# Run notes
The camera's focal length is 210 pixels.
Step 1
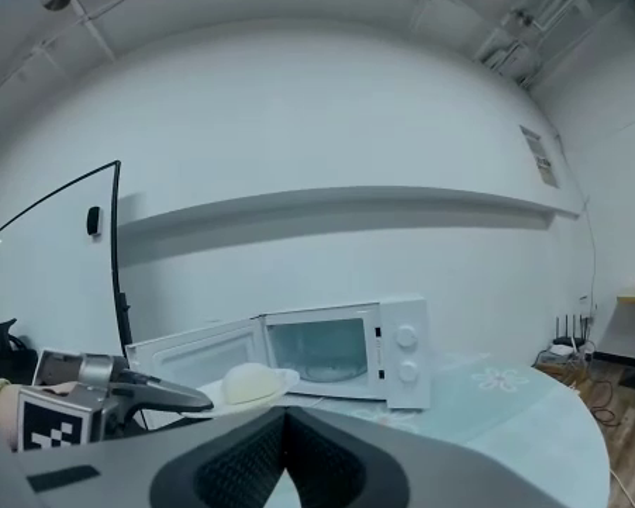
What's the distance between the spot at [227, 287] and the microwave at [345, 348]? 24.6 in
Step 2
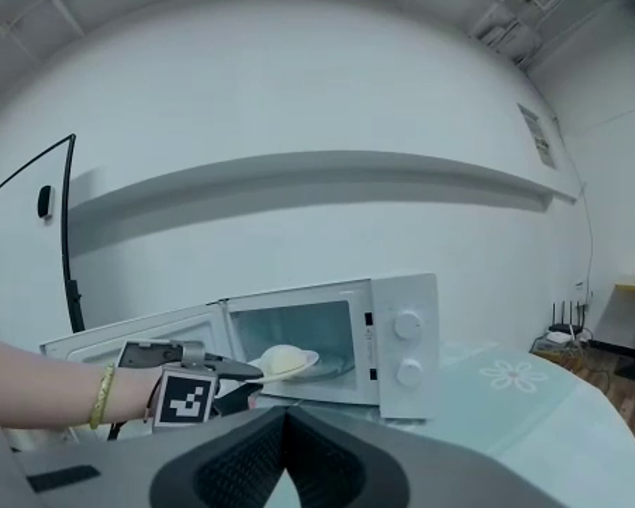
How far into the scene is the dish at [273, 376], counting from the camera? 11.6 in
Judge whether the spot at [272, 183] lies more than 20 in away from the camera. Yes
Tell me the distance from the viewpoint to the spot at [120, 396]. 4.6 in
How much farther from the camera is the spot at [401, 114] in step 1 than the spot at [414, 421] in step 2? 35.2 in
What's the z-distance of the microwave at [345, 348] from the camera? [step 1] 22.6 in
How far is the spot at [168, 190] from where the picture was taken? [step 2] 30.0 in
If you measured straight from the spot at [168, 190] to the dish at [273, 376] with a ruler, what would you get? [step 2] 34.0 in
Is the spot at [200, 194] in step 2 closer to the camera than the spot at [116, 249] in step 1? No
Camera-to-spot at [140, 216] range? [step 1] 30.3 in
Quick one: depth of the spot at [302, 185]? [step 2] 37.4 in
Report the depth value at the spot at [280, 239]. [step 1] 40.4 in
